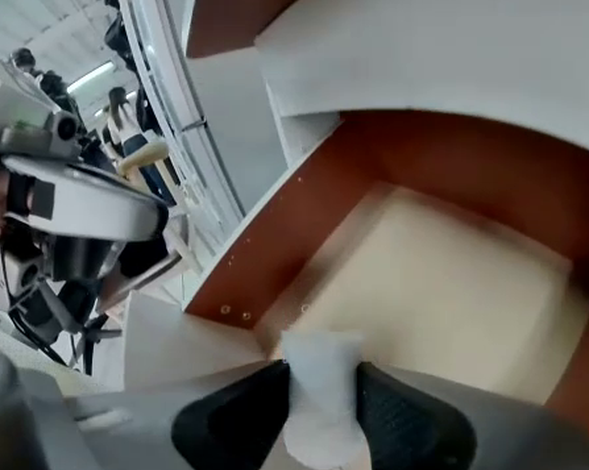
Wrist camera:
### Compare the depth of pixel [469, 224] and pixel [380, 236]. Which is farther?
pixel [380, 236]

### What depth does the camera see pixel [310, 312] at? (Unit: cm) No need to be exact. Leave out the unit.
21

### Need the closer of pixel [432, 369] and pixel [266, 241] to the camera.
pixel [432, 369]

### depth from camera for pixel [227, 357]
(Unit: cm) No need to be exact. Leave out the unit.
18

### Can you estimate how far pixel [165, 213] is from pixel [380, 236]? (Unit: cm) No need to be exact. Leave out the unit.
20

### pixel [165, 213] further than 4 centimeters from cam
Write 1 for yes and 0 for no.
1

